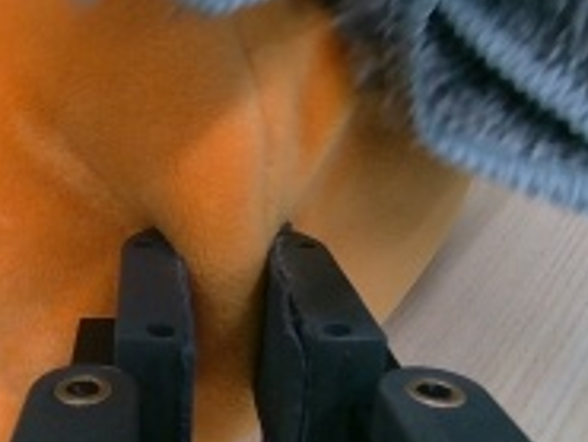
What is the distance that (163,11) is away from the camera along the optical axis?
0.089 m

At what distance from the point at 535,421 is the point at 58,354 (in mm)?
118

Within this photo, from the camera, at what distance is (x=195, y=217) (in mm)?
88

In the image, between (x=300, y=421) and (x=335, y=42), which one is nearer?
(x=300, y=421)

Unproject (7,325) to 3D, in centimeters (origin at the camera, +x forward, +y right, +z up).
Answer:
(10.3, -4.5, -1.7)

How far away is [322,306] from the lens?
8.3cm

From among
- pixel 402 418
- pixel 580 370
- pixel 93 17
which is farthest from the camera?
pixel 580 370

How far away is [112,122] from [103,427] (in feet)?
0.151

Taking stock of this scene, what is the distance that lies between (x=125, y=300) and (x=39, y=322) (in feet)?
0.102

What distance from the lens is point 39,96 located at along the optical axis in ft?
0.282

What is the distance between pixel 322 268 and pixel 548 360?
11.4 centimetres

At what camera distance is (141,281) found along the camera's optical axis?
0.084 metres

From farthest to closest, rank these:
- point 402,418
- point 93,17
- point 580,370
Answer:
point 580,370
point 93,17
point 402,418

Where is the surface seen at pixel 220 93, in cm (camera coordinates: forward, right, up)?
(9.5, -1.0, 1.7)

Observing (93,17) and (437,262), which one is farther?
(437,262)

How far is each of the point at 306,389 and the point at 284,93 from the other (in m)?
0.039

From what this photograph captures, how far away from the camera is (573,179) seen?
0.309 ft

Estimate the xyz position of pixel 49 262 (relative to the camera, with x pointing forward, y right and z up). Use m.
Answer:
(0.095, -0.035, -0.006)

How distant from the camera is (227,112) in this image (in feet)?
0.310

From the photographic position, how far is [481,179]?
0.222m

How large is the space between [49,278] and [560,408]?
13.2cm

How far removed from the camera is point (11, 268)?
3.75 inches
